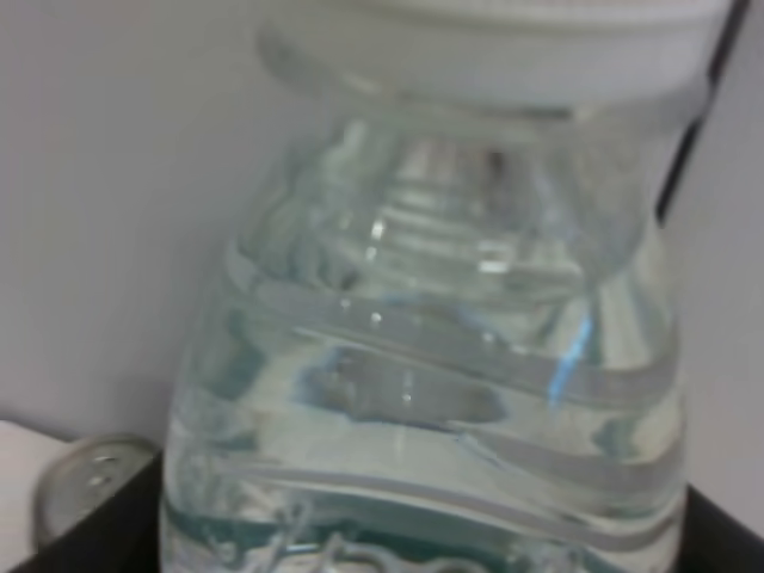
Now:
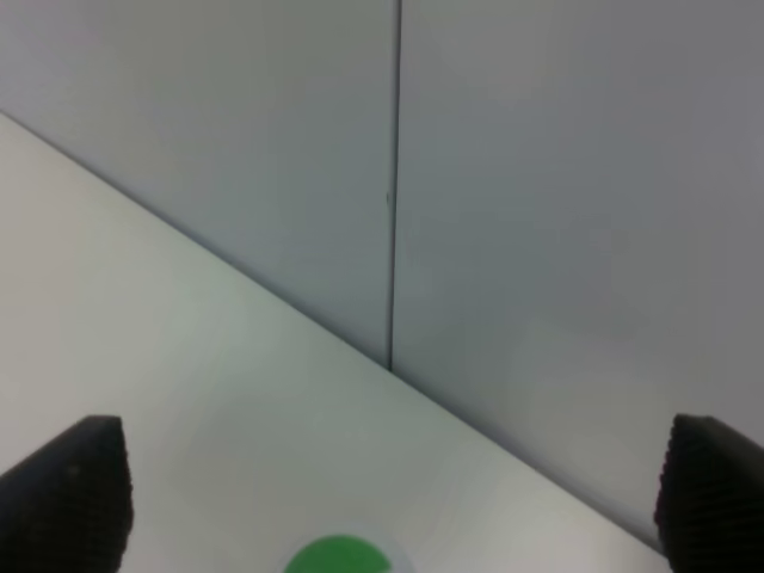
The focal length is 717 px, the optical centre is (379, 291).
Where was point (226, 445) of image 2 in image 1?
out of view
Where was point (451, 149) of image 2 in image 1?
out of view
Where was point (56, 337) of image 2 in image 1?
out of view
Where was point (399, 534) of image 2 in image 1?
out of view
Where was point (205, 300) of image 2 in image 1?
out of view
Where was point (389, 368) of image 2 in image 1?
out of view
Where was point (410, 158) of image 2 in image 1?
out of view
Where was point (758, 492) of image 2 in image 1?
on the gripper
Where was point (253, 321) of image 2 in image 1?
out of view
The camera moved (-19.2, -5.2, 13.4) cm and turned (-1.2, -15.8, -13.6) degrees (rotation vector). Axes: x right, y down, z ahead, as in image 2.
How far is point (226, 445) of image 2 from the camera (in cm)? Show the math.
Same point in image 1: out of view, so can't triangulate
Depth by eye ≈ 45.0 cm
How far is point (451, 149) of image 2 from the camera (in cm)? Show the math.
Same point in image 1: out of view, so can't triangulate
Depth by eye ≈ 30.7 cm
